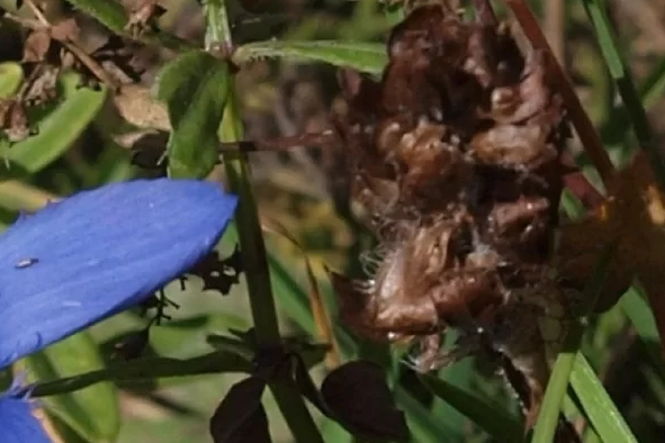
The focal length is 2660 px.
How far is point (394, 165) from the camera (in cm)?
15.1
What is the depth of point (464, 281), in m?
0.152
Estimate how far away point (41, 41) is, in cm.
16.1
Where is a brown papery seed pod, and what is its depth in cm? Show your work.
Location: (455, 183)
Opposite edges: (430, 362), (455, 2)
Apparent size = √((455 - 430)² + (362 - 2)²) = 361 px
Actual size ≈ 2.1 cm
Distance = focal length · actual size / apparent size = 2660 · 2.1 / 361 = 15.5 cm
